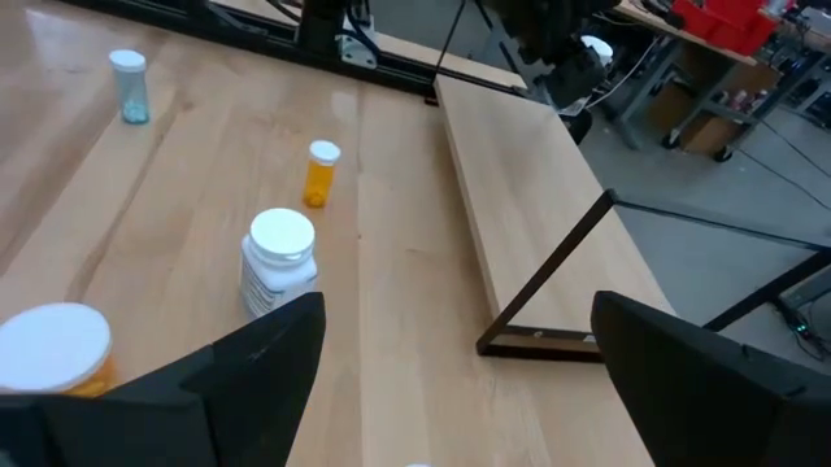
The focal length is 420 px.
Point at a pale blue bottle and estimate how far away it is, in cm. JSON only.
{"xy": [127, 84], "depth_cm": 36.7}
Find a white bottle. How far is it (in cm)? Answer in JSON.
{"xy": [278, 261], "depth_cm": 25.4}
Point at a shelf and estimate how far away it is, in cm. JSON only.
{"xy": [545, 213], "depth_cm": 43.7}
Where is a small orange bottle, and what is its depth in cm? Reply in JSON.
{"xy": [320, 174], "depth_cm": 37.0}
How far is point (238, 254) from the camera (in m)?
0.335
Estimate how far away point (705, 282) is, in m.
2.109
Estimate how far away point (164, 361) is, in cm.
26.4
